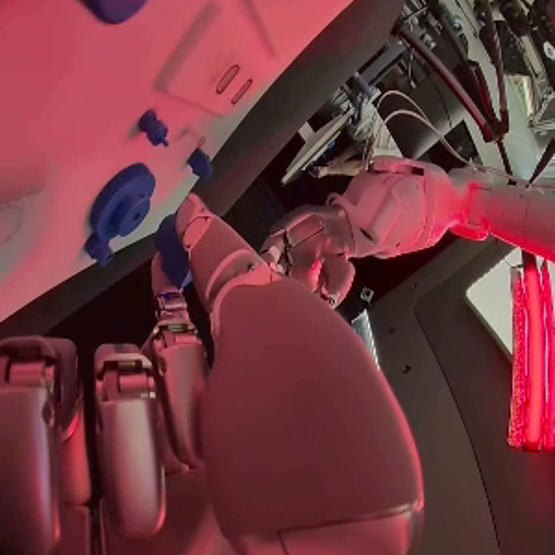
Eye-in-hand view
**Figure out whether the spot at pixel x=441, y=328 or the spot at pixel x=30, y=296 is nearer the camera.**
I'd say the spot at pixel x=30, y=296.

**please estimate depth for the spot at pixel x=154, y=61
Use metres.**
0.104 m from the camera.

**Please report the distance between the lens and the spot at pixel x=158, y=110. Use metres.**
0.139 m, roughly.

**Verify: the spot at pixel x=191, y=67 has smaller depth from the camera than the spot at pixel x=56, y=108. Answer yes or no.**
no

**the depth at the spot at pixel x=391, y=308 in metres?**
2.805 m or so.

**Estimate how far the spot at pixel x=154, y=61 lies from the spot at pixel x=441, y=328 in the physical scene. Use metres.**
Roughly 2.509 m in a straight line.

